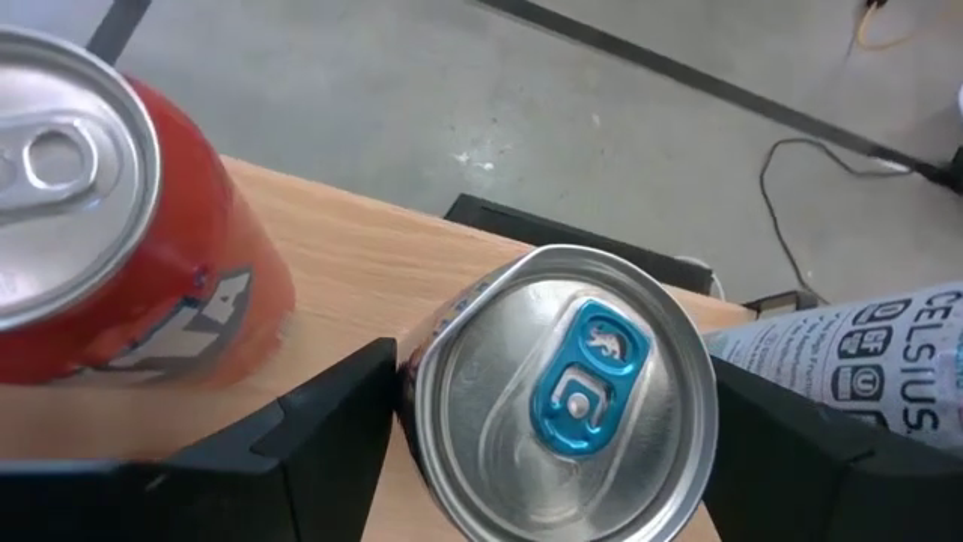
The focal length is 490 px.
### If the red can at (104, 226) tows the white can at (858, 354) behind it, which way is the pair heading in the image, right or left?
left

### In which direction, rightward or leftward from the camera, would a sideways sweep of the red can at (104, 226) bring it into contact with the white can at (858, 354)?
rightward

